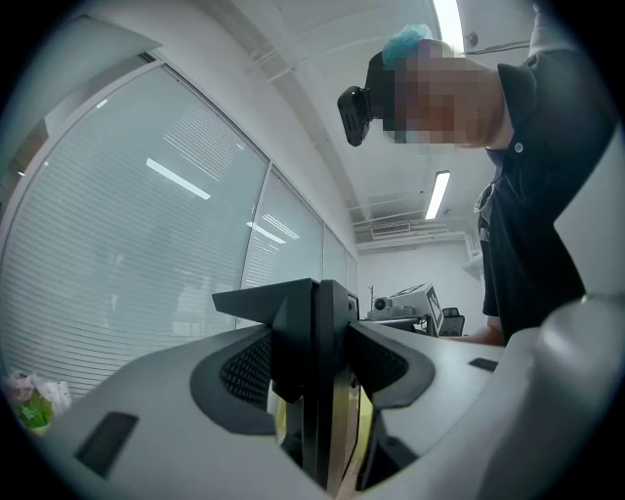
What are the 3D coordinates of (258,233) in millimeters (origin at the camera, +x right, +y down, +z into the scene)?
(-363, -113, 943)

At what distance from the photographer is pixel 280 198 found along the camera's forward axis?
3.930ft

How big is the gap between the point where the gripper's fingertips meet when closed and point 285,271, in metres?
1.061

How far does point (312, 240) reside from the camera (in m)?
1.586

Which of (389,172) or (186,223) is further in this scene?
(389,172)

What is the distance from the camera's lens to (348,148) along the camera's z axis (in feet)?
6.012

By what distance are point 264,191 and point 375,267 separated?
9.849 ft

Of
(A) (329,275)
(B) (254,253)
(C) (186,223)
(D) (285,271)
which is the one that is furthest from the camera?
(A) (329,275)

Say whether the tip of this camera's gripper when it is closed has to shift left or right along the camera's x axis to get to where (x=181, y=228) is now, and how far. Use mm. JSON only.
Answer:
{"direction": "left", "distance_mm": 607}

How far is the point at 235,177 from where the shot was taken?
32.25 inches

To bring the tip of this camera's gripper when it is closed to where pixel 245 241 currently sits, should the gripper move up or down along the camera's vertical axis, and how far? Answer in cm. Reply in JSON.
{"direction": "up", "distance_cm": 11.0}

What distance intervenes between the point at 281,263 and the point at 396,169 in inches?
90.83

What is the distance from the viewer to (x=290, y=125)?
55.25 inches

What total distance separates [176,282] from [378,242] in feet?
11.002

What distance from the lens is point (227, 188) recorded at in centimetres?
76.3

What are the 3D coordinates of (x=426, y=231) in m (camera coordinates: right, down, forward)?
(2.466, -0.414, 2.738)

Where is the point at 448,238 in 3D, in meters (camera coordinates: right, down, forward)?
(3.001, -0.269, 2.577)

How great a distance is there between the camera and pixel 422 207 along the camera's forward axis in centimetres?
269.2

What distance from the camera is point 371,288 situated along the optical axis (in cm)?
305.5

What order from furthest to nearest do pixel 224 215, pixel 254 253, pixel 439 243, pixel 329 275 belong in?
pixel 439 243 → pixel 329 275 → pixel 254 253 → pixel 224 215

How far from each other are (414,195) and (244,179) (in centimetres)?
295.7

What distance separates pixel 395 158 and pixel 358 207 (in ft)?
4.090

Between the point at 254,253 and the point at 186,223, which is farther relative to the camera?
the point at 254,253

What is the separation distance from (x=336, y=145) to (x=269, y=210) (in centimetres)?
155.0

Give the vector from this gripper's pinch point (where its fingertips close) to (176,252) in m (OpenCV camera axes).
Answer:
(-0.607, -0.047, 0.400)

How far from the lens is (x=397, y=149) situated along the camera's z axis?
5.584 feet

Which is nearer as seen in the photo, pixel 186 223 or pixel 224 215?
pixel 186 223
